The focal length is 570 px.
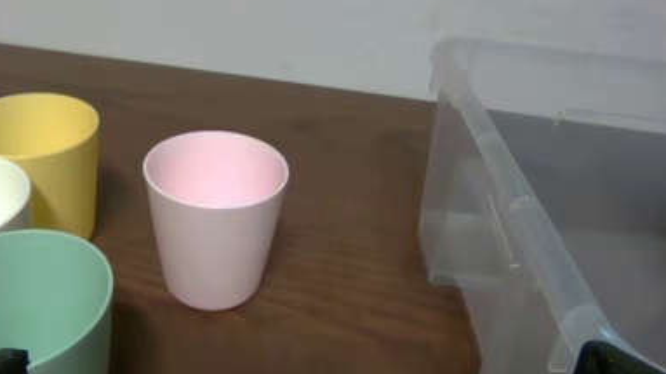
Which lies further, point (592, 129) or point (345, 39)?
point (345, 39)

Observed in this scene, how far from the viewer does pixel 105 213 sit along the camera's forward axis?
0.389m

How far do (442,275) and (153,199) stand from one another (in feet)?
0.637

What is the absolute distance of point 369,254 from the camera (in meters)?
0.392

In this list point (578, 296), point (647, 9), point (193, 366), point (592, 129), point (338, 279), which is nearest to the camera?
point (578, 296)

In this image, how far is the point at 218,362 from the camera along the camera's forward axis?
0.298m

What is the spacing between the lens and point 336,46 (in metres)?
0.592

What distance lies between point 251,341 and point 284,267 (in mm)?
66

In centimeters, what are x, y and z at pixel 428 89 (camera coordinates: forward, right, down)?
(61.3, 10.1, -10.5)

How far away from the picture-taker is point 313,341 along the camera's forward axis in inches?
12.63

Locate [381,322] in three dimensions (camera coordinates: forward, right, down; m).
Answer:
(0.340, 0.028, 0.080)

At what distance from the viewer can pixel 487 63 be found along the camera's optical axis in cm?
36.5

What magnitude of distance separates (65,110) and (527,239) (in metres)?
0.284

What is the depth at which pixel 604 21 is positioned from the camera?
1.851 feet

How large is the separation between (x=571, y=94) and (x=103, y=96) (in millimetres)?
412

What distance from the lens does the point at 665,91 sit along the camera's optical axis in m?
0.380

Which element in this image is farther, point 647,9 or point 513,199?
point 647,9

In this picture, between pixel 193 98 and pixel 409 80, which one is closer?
pixel 193 98

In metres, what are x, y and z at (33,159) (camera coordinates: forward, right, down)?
(0.285, -0.158, -0.015)

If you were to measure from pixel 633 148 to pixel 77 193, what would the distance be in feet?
1.205

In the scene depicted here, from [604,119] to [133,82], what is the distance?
0.433m

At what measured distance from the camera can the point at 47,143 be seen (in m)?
0.351

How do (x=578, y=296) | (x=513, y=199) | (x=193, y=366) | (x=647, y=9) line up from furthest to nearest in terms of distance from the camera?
(x=647, y=9)
(x=193, y=366)
(x=513, y=199)
(x=578, y=296)
